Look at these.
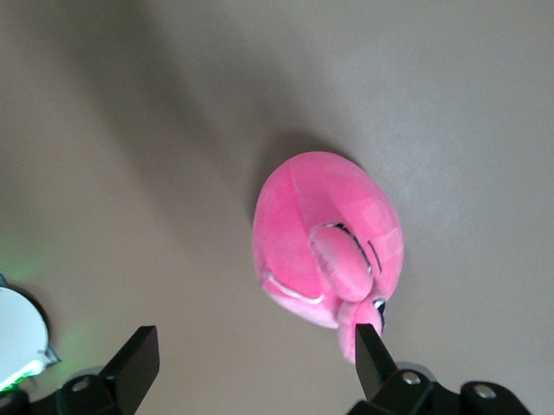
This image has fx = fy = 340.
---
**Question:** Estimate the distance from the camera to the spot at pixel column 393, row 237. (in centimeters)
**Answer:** 31.2

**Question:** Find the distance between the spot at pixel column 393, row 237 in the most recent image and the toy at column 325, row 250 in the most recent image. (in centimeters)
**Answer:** 10.7

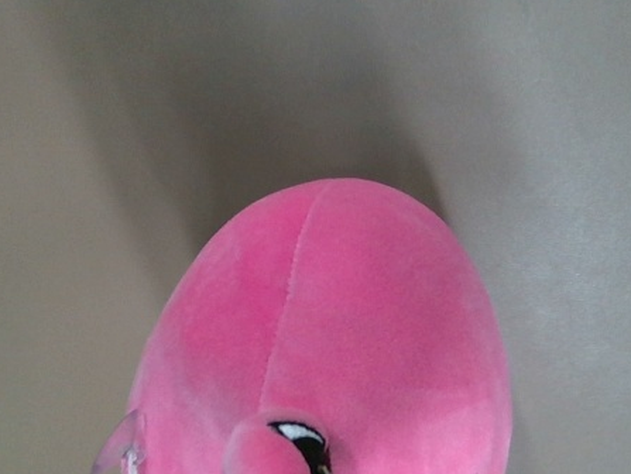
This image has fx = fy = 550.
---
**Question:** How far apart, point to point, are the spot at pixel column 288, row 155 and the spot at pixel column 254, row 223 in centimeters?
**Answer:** 14.6

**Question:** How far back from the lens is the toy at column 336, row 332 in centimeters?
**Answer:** 17.1

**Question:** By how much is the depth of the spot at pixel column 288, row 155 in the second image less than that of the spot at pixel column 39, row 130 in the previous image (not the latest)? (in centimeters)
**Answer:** 12.5

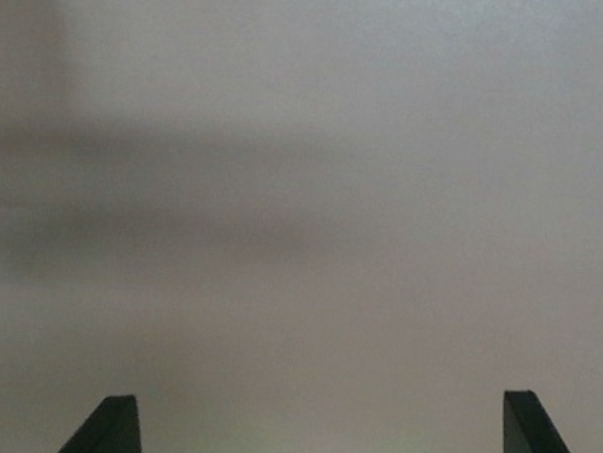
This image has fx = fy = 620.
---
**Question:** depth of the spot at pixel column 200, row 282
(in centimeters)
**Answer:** 71.3

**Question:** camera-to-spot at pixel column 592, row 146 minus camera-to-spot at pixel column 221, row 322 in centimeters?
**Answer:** -9.9

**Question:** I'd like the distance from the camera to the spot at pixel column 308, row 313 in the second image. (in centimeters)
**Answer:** 17.6

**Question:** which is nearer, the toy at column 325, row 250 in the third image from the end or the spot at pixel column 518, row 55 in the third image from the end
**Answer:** toy at column 325, row 250 in the third image from the end

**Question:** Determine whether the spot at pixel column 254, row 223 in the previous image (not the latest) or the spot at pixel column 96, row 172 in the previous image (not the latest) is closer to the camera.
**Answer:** spot at pixel column 254, row 223 in the previous image (not the latest)

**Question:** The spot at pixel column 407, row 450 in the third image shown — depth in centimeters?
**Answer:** 75.3

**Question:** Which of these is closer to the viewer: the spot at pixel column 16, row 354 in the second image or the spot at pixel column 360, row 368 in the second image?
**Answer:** spot at pixel column 360, row 368 in the second image

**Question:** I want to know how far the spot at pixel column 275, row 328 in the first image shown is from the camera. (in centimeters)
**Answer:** 47.4

